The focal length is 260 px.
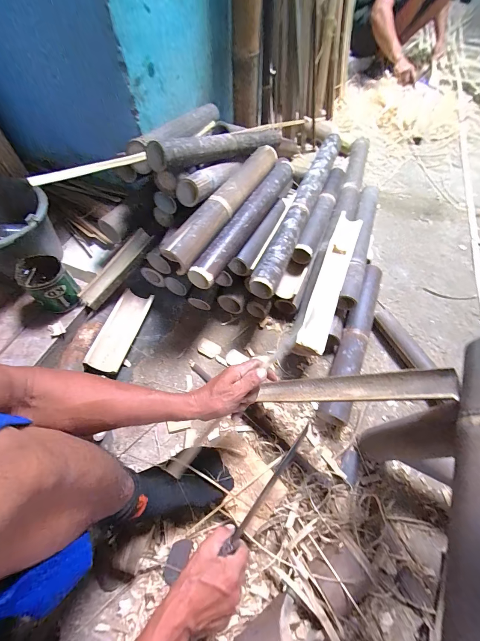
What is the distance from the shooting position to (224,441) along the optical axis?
547 millimetres

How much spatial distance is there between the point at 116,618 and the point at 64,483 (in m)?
0.46

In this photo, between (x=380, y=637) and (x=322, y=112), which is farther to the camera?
(x=322, y=112)

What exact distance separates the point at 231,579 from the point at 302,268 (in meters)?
0.66

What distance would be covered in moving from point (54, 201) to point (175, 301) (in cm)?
49.8

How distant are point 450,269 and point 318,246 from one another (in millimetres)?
458

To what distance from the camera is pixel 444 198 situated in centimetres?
104.1

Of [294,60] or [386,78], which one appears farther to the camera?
[386,78]

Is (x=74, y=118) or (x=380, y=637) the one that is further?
(x=74, y=118)

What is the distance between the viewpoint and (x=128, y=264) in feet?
2.23

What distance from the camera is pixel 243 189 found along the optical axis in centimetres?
66.3

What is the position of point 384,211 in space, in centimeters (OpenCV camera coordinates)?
(55.2, -41.6, 100.9)

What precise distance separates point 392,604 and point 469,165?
150.6 centimetres

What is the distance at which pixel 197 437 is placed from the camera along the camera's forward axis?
1.957ft

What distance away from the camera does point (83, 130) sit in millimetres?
746

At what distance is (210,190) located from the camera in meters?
0.62

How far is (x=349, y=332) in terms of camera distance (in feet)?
2.23

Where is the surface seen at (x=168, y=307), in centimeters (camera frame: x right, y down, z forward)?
(-20.7, -3.8, 76.7)

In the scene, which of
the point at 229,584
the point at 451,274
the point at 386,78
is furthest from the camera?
the point at 386,78

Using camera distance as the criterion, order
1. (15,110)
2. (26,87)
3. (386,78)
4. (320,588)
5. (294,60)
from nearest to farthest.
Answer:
(320,588) < (26,87) < (15,110) < (294,60) < (386,78)

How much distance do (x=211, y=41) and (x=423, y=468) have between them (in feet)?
3.96

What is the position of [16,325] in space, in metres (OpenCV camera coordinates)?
(-0.557, 0.013, 0.657)

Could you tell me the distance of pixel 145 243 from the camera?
70.7 cm
